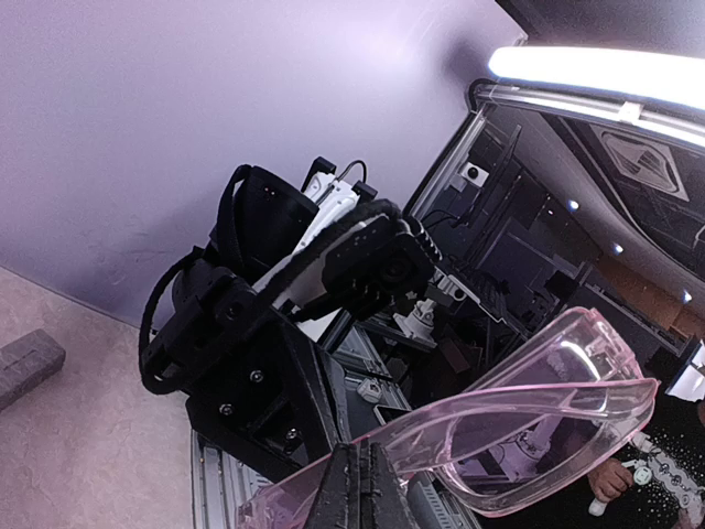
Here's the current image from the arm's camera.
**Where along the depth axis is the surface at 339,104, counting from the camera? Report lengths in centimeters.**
From the viewpoint of this photo, the surface at 339,104 is 67.4 cm away.

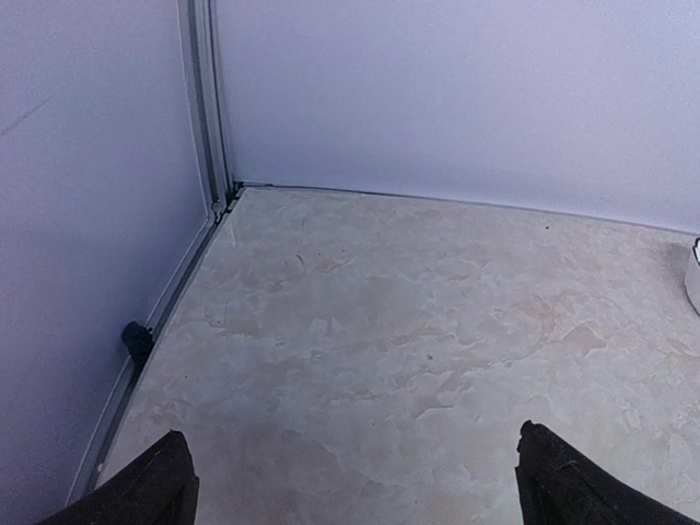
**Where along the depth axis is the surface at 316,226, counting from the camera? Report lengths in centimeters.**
From the viewpoint of this photo, the surface at 316,226 is 37.9 cm away.

